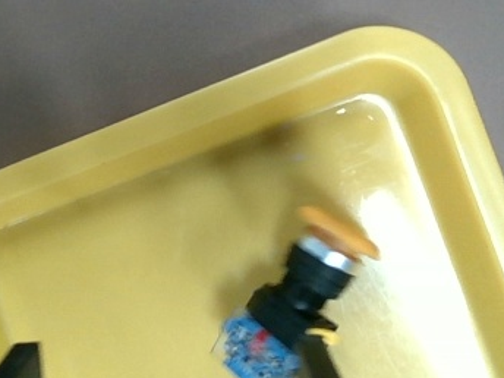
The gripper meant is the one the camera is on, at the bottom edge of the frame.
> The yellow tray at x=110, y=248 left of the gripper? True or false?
True
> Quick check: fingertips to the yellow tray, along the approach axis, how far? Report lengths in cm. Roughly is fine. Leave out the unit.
11
